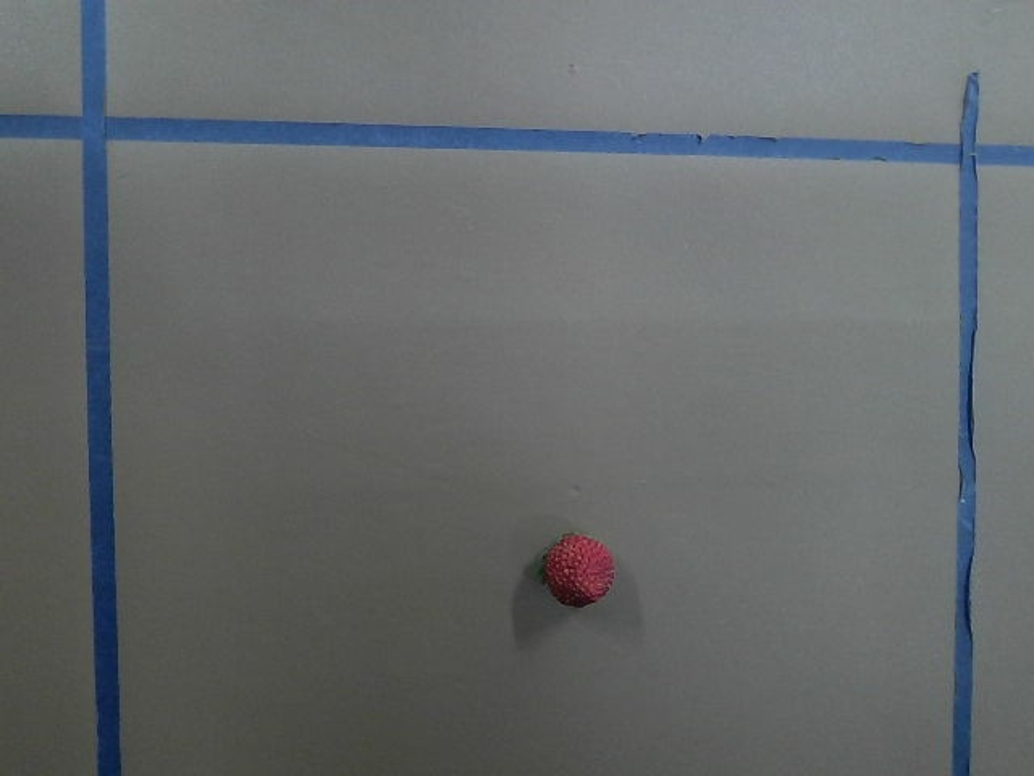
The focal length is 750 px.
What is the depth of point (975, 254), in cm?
36.4
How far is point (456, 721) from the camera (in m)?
0.340
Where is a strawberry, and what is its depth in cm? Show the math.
Location: (579, 561)
Opposite edges: (554, 545), (603, 594)
Apparent size = √((603 − 554)² + (594 − 545)²) = 69 px
True size ≈ 3.0 cm
Depth = focal length × true size ÷ apparent size = 750 × 3.0 ÷ 69 = 32.6 cm
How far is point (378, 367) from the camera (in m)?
0.332
